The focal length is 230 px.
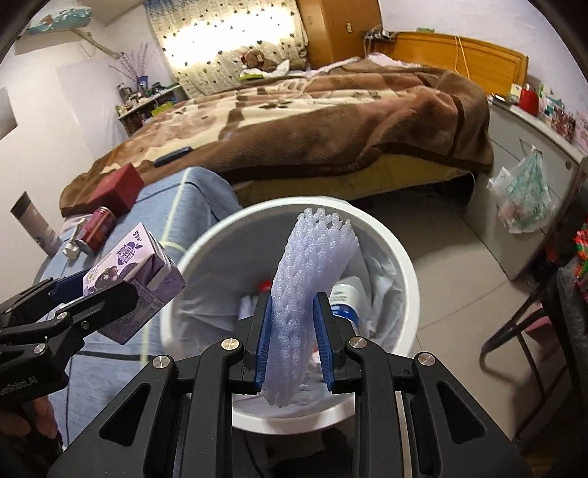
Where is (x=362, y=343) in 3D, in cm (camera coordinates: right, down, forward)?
(2.5, 3.8, 7.5)

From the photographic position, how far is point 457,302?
59.3cm

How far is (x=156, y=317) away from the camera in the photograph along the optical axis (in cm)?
19.2

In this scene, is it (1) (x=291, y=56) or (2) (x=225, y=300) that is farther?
(1) (x=291, y=56)

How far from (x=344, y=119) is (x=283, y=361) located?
24.37 inches

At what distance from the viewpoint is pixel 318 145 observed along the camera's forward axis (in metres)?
0.557

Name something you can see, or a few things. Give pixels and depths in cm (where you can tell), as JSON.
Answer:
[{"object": "white foam net sleeve", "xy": [310, 291]}, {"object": "white bin", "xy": [401, 257], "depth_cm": 18.4}]

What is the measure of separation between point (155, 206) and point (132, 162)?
2.022 feet

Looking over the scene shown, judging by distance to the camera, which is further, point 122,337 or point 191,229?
point 191,229

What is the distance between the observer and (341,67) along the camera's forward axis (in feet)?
4.345

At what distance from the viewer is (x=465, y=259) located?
0.684 meters

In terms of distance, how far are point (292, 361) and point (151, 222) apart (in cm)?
30.8

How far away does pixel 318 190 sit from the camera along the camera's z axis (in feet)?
2.025

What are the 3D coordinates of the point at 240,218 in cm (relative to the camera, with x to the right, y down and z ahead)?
(-6.3, -2.4, 26.3)

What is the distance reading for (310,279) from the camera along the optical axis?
0.124 metres

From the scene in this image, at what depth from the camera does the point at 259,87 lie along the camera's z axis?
1164 mm

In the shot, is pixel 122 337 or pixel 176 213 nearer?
pixel 122 337

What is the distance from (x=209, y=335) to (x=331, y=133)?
0.545m
